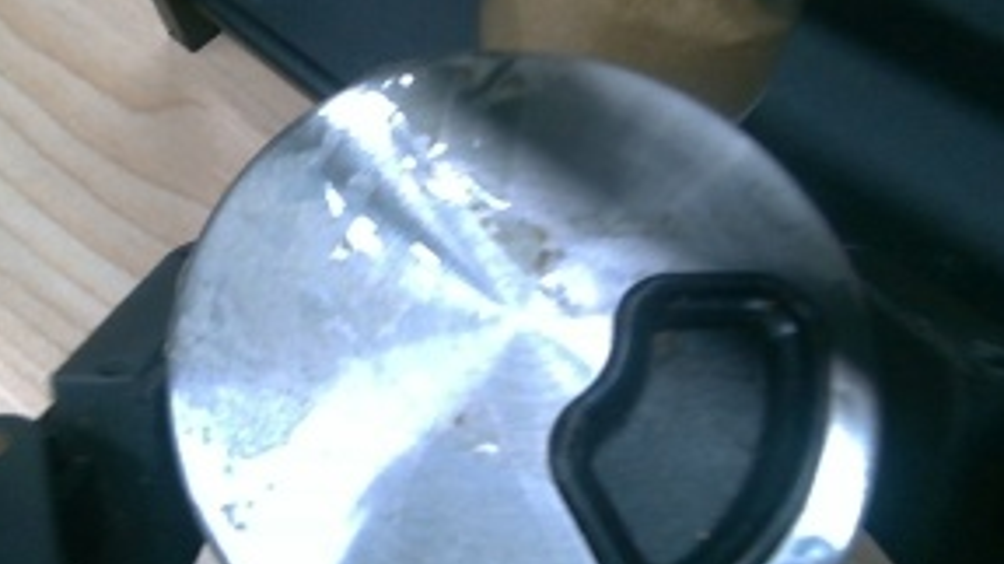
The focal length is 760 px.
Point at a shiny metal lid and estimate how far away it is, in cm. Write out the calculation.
Location: (435, 232)
Edges: (169, 346), (858, 346)
Span in the image = 858 - 169 = 689 px
True span: about 6.2 cm
Depth = focal length * true span / span in the image = 760 * 6.2 / 689 = 6.8 cm
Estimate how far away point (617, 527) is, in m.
0.063
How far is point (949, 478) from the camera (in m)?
0.069
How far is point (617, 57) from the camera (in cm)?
14.1
